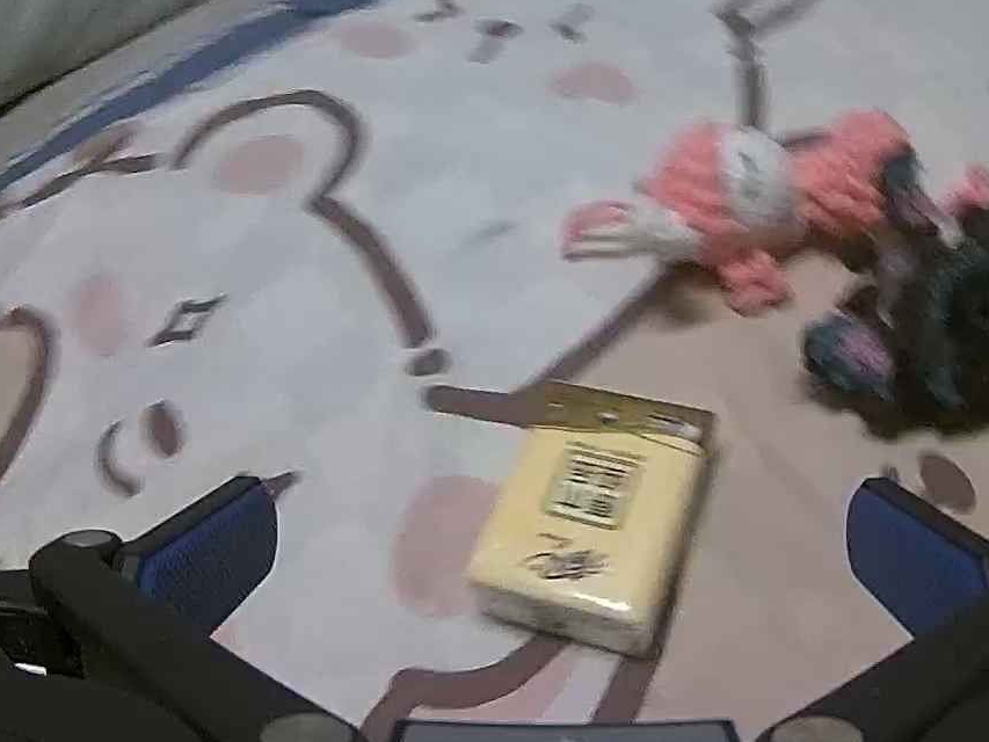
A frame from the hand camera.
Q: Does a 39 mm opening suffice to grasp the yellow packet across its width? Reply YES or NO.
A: NO.
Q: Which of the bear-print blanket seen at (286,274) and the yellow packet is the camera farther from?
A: The bear-print blanket.
